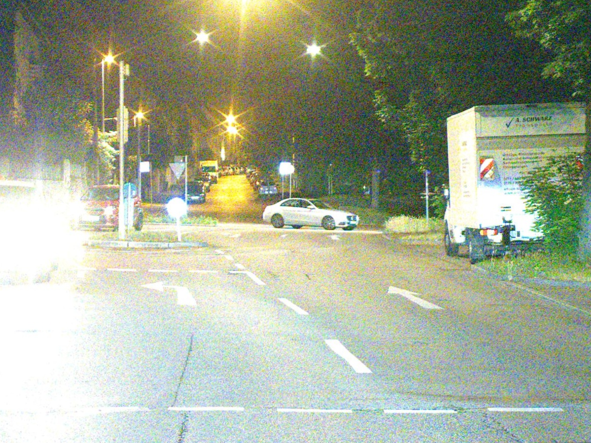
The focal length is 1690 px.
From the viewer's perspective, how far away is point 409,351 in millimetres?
16008

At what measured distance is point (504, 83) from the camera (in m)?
42.7

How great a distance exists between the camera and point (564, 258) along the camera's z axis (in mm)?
29758

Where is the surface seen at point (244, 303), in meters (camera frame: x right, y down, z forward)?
(-0.65, 1.05, 21.56)

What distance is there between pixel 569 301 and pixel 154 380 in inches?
429

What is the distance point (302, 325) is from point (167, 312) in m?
2.20

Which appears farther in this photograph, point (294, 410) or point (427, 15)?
point (427, 15)

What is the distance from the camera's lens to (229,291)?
2392cm

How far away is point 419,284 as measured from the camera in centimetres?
2710

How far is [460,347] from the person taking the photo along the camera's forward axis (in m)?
16.5

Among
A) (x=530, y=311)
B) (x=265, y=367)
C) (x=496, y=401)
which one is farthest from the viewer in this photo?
(x=530, y=311)

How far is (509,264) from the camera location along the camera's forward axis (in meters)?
29.7

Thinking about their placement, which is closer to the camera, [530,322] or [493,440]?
[493,440]

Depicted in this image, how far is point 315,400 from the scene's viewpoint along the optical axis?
482 inches

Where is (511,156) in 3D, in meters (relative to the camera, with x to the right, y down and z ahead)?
(4.04, -1.21, 31.61)

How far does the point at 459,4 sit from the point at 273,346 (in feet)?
88.5

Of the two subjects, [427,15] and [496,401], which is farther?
[427,15]

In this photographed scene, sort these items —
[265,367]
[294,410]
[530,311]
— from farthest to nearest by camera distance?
[530,311] → [265,367] → [294,410]

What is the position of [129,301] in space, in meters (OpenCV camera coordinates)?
(-2.13, 1.02, 21.67)

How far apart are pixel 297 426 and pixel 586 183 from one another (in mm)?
19649

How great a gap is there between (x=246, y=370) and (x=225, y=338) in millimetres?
2823

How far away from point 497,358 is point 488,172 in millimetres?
16513

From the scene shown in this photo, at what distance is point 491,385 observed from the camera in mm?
13272
